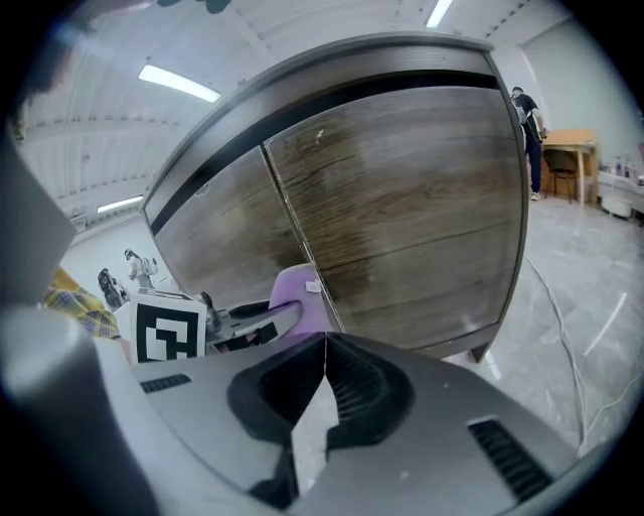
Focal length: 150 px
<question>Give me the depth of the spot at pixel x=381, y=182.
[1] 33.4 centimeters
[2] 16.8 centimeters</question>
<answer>[2] 16.8 centimeters</answer>
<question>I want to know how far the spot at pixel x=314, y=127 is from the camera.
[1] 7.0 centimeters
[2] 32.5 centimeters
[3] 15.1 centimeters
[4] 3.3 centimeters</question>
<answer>[3] 15.1 centimeters</answer>
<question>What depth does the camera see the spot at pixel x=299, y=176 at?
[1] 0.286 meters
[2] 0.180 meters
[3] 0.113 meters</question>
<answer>[2] 0.180 meters</answer>
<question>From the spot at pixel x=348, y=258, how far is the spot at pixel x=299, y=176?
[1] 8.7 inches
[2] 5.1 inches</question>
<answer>[2] 5.1 inches</answer>
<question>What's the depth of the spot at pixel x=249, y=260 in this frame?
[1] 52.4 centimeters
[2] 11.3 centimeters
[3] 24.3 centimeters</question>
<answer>[3] 24.3 centimeters</answer>
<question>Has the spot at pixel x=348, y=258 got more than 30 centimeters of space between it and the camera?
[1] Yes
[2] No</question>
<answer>[2] No</answer>
